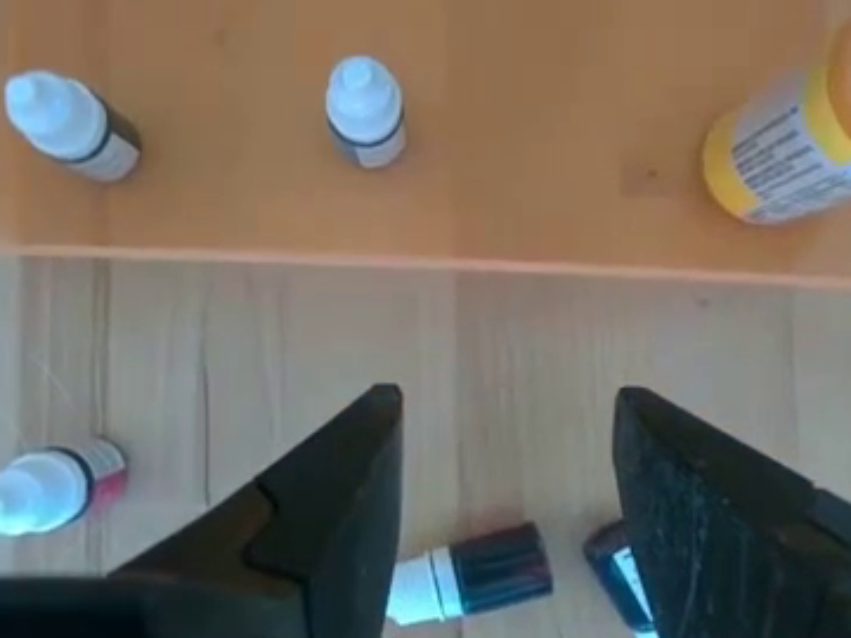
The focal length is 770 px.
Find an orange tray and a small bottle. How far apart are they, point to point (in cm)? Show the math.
Orange tray: pixel (580, 8), depth ≈ 21.5 cm
Small bottle: pixel (72, 126), depth ≈ 16.9 cm
Gap across the image ≈ 12.8 cm
Depth gap = 21.5 - 16.9 = 4.6 cm
Straight-line distance = √(gap across the image² + depth gap²) = √(12.8² + 4.6²) = 13.6 cm
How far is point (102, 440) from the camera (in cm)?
20.4
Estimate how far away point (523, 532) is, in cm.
19.5
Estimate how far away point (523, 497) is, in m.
0.207
